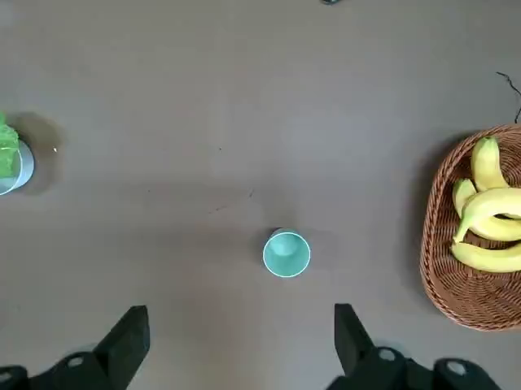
Work out how far the cup is from the camera's viewpoint.
58.5 centimeters
How far must the arm move sideways so the gripper is aligned with the cup?
Right 5.5 centimeters
